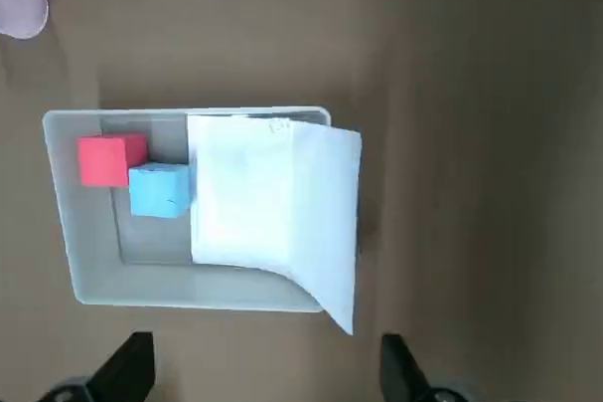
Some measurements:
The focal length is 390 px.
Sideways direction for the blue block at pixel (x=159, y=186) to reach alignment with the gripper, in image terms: right.
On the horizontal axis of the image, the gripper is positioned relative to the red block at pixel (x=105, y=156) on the right.
